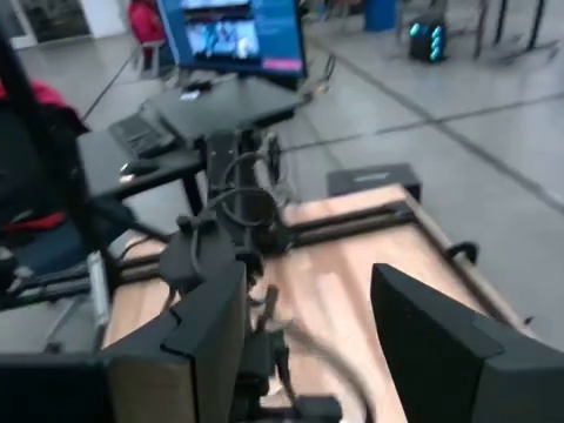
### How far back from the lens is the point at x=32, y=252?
Somewhere near 1.556 metres.

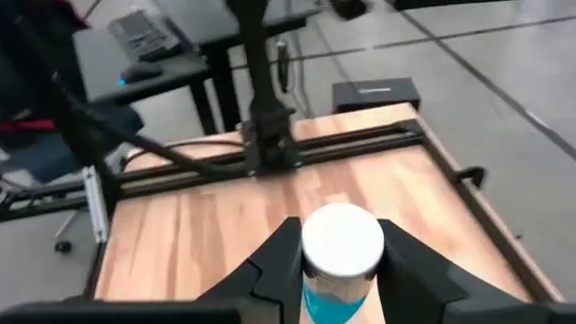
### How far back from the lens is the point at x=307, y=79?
Somewhere near 2.871 metres.

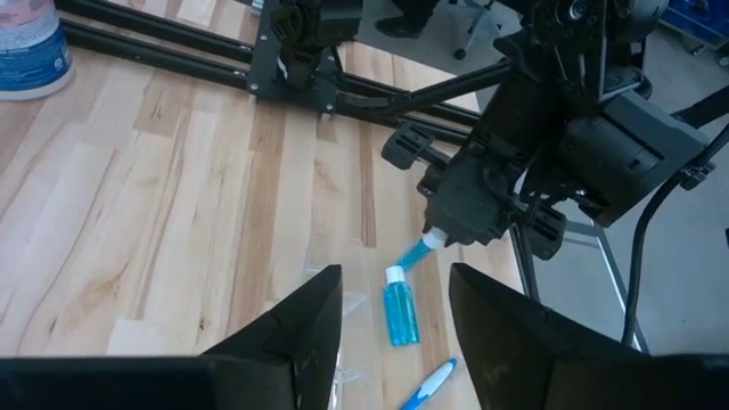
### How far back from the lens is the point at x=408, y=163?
Somewhere near 0.342 metres.

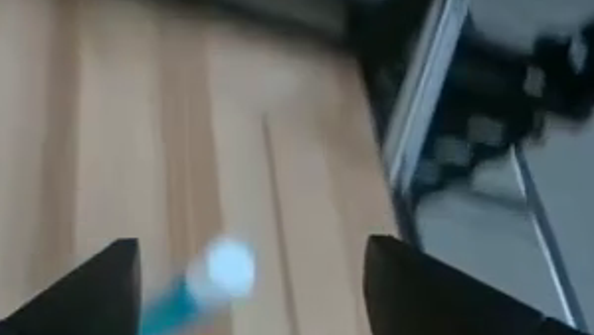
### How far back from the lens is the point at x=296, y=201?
Somewhere near 0.420 metres.

